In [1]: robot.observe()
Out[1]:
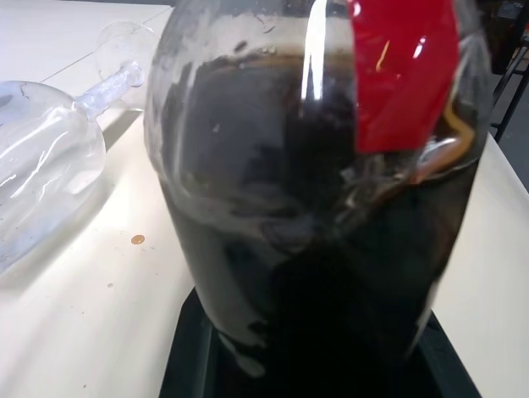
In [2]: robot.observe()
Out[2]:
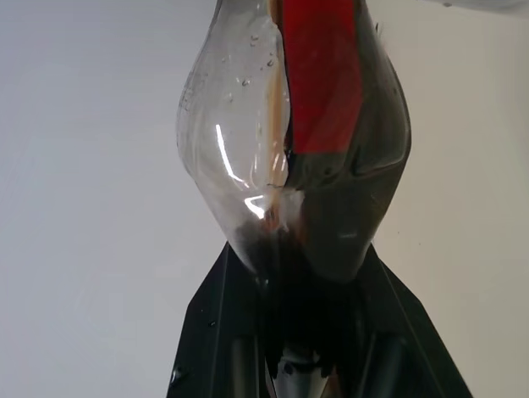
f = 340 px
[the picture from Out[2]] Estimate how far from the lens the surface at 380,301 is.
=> 63 mm.
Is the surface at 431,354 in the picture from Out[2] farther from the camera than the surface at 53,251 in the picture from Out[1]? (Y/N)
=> N.
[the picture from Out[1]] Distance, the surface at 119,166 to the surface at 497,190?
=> 236 mm.
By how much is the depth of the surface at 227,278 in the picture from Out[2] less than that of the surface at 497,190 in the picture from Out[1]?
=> 136 mm.
